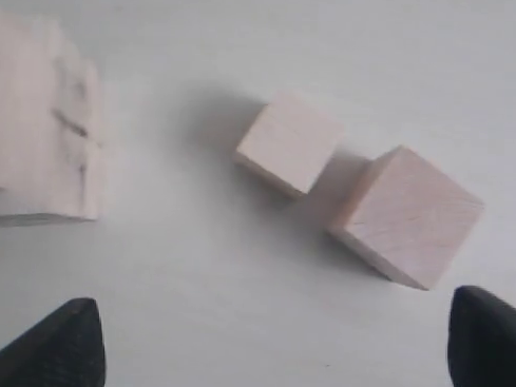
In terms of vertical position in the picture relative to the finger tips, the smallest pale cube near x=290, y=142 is further up.
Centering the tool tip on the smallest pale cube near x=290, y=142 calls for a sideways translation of 12 millimetres to the right.
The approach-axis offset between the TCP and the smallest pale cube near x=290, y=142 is 142 millimetres.
